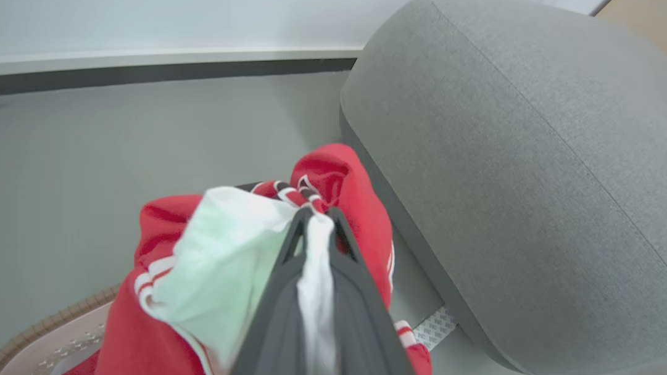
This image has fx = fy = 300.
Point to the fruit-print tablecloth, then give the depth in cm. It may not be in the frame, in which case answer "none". none
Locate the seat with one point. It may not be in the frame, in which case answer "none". (533, 173)
